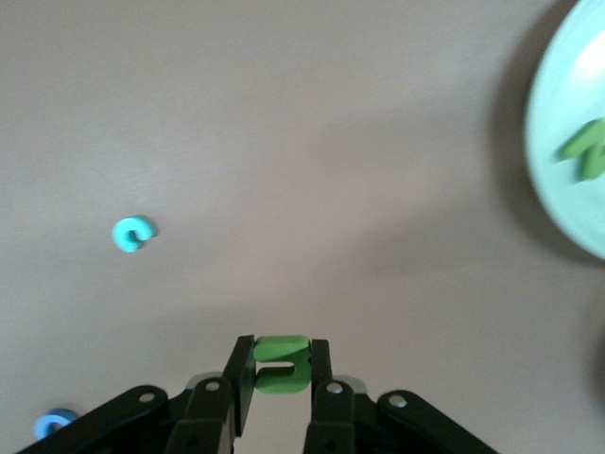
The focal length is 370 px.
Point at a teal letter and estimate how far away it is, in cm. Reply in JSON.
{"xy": [133, 234], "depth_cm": 25.9}
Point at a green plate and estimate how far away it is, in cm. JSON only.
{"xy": [558, 124], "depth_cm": 23.0}
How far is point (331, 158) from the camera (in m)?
0.248
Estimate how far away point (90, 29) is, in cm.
23.3
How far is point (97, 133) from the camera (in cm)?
24.7
